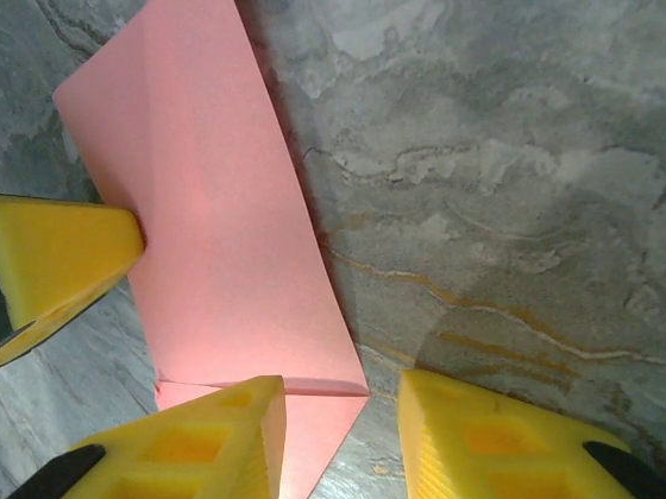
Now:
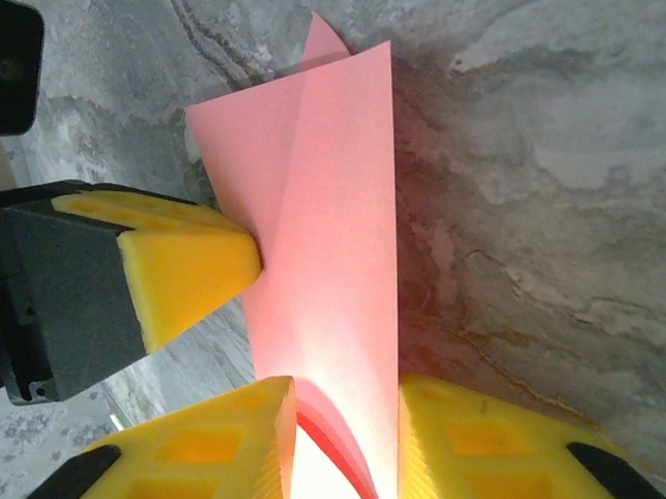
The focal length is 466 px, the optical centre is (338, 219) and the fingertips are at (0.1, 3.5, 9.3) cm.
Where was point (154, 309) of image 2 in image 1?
[21, 281]
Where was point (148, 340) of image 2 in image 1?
[14, 315]
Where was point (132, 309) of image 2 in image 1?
out of view
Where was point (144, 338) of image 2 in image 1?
[10, 313]
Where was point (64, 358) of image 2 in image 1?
out of view
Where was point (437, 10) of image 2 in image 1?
out of view
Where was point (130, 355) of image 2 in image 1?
out of view
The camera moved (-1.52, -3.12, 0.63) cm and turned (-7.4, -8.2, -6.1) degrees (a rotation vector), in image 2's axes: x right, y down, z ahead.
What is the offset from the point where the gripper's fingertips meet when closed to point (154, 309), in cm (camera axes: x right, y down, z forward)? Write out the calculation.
Match in image 1: (21, 281)
Lens distortion: small
With the camera's turn undone = (21, 281) rotated by (7.4, 8.2, 6.1) degrees = (110, 190)
Shift in y = 190 - 309 = -119 px
Pixels from centre = 190 - 219 = -29 px
Depth = (focal length * move down - pixels from centre * move ahead) / shift = (466 * (-3.12) - (-29) * 0.63) / (-119) = (-1453.92 - (-18.27)) / (-119) = -1435.65 / (-119) = 12.1 cm
Right of the camera = (x - centre x) * depth / focal length = (154 - 338) * 12.1 / 466 = -4.8 cm
Down from the camera = (y - centre y) * depth / focal length = (309 - 219) * 12.1 / 466 = 2.3 cm
Offset = (right, down, depth) - fingertips = (-4.8, 2.3, 12.1) - (0.1, 3.5, 9.3) = (-4.9, -1.2, 2.8) cm
Would closing now pinch that exact spot? no
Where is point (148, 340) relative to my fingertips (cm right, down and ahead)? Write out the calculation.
Match in image 1: (14, 315)
Lens distortion: small
With the camera's turn undone = (14, 315) rotated by (7.4, 8.2, 6.1) degrees = (103, 220)
Shift in y = 220 - 340 = -120 px
Pixels from centre = 220 - 219 = 1 px
Depth = (focal length * move down - pixels from centre * move ahead) / shift = (466 * (-3.12) - 1 * 0.63) / (-120) = (-1453.92 - 0.63) / (-120) = -1454.55 / (-120) = 12.1 cm
Right of the camera = (x - centre x) * depth / focal length = (148 - 338) * 12.1 / 466 = -4.9 cm
Down from the camera = (y - centre y) * depth / focal length = (340 - 219) * 12.1 / 466 = 3.1 cm
Offset = (right, down, depth) - fingertips = (-4.9, 3.1, 12.1) - (0.1, 3.5, 9.3) = (-5.0, -0.4, 2.8) cm
Would closing now pinch that exact spot? no
